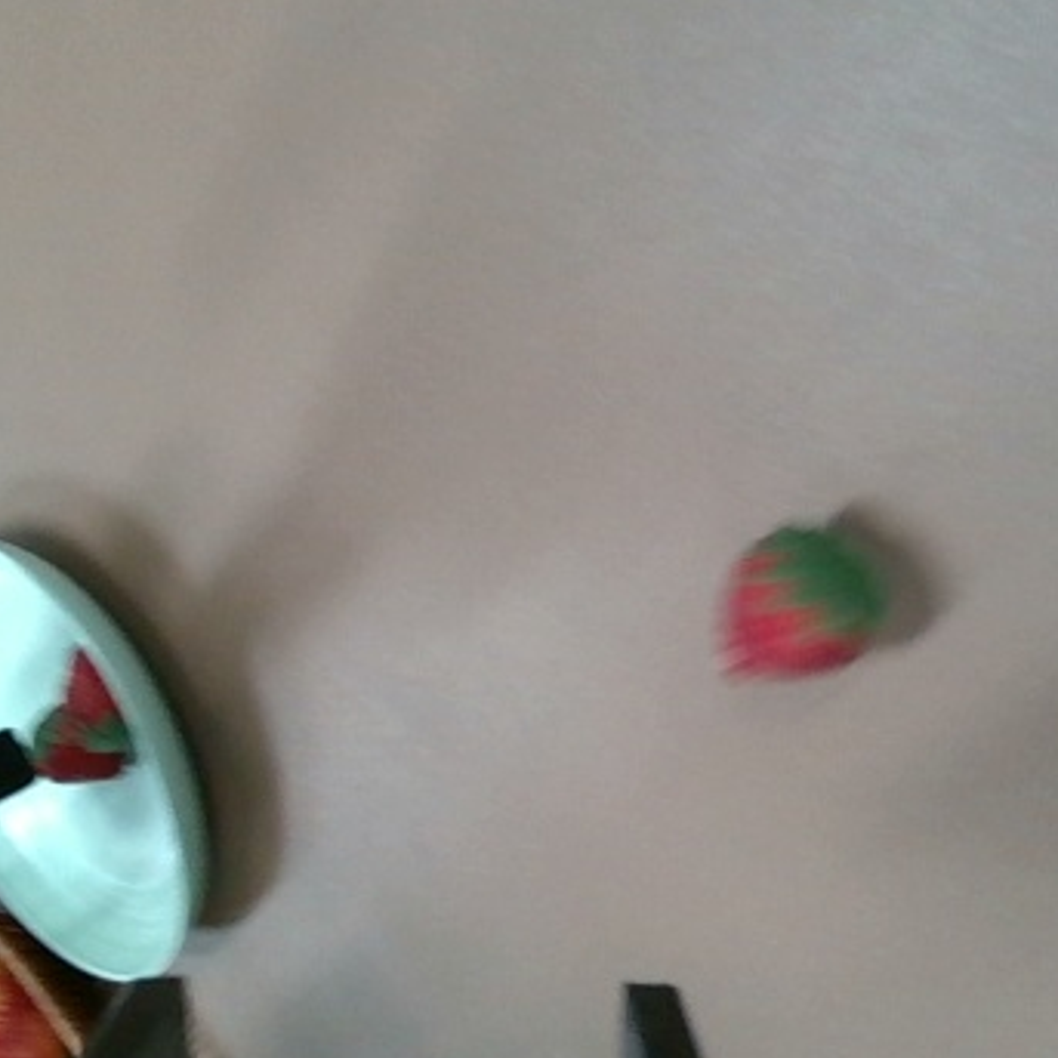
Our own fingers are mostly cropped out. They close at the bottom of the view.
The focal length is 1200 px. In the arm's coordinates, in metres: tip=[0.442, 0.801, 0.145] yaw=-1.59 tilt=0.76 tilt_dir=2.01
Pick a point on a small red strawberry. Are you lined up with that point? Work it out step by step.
Small red strawberry: at (806, 599)
Going straight down, the gripper lands at: (873, 653)
Offset right in the picture ≈ -0.011 m
Offset up in the picture ≈ 0.015 m
Picture right, in the arm's axes = (cos(yaw), sin(yaw)) = (cos(-1.59), sin(-1.59)) = (-0.019, -1.000)
Picture up, in the arm's axes = (-sin(yaw), cos(yaw)) = (1.000, -0.019)
Move = offset right · picture right + offset up · picture up = -0.011 · (-0.019, -1.000) + 0.015 · (1.000, -0.019) = (0.015, 0.011) m
Target = tip + move = (0.442, 0.801) + (0.015, 0.011) = (0.457, 0.812) m
Length of the move = √(0.015² + 0.011²) = 0.019 m
Lined up (within 0.02 m)? 0.019 < 0.02, so yes
